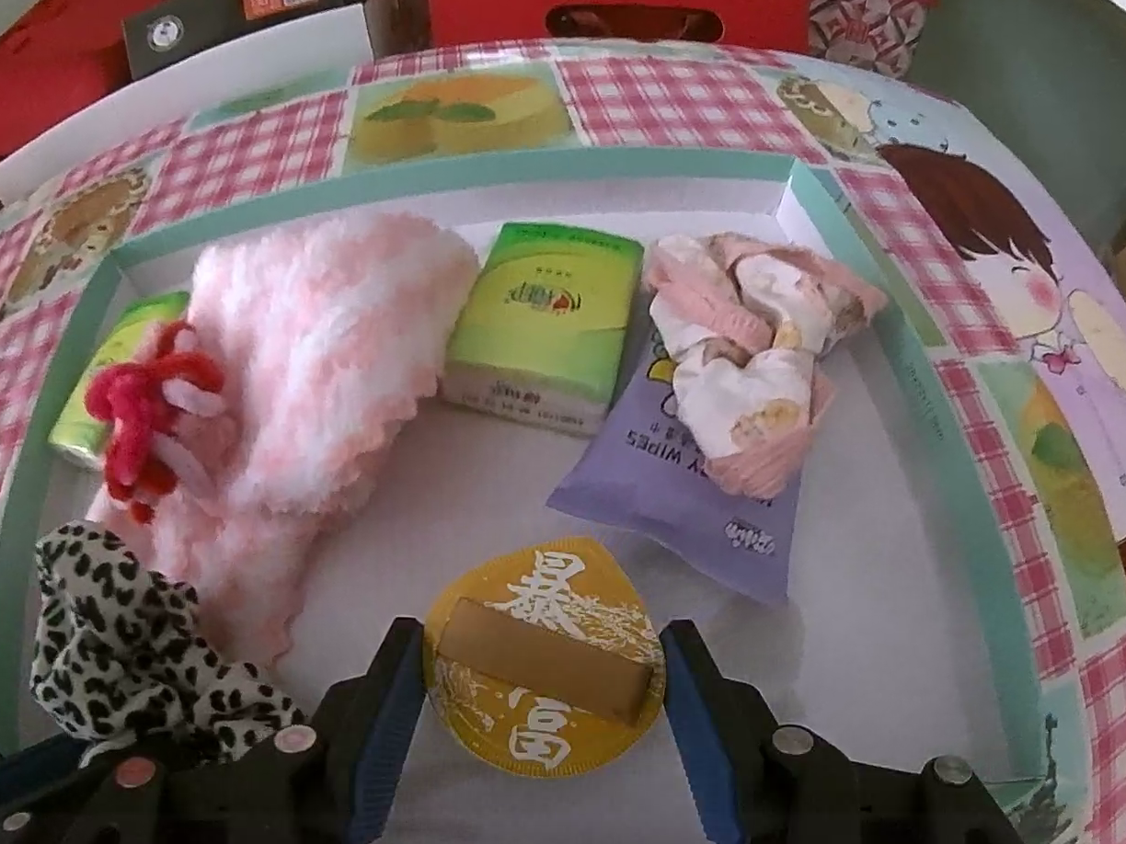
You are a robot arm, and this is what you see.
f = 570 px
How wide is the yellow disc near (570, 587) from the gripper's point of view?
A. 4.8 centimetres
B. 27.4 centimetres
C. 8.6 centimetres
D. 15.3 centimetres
A
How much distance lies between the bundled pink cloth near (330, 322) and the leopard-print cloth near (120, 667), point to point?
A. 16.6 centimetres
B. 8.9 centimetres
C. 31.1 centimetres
B
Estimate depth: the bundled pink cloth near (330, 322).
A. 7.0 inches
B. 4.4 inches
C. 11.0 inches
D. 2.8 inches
B
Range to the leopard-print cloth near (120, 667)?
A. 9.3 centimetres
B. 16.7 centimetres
A
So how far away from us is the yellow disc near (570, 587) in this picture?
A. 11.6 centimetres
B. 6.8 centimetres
A
